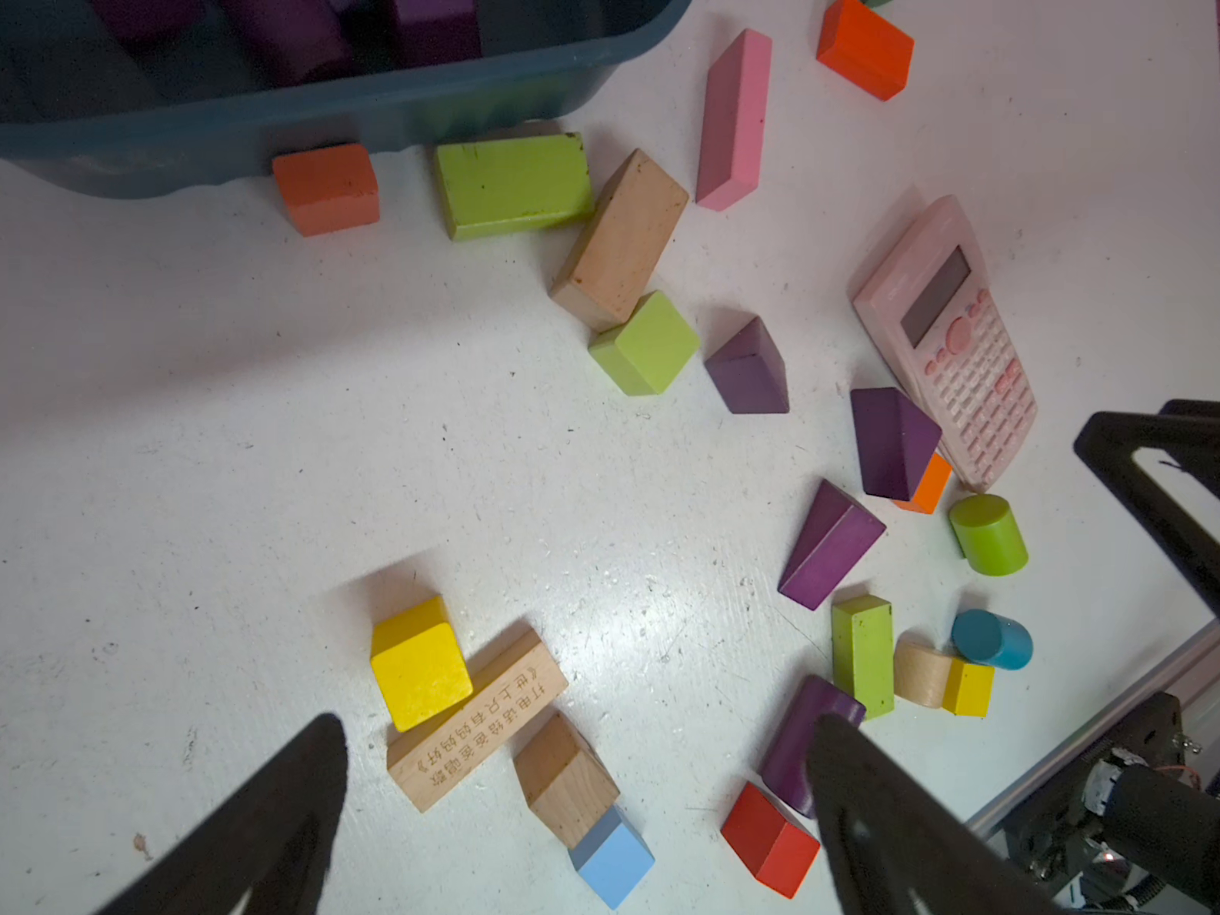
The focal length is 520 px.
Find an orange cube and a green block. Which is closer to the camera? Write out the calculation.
Orange cube: pixel (325, 181), depth ≈ 16.6 cm
Green block: pixel (515, 184), depth ≈ 20.0 cm
Compare the depths: 16.6 < 20.0
Answer: orange cube
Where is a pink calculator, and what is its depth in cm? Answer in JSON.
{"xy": [925, 302], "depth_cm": 27.8}
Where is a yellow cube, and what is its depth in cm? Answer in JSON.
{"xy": [417, 662], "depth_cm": 18.5}
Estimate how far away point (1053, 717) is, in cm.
36.8
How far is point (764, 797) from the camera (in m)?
0.27
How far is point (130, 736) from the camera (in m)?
0.18
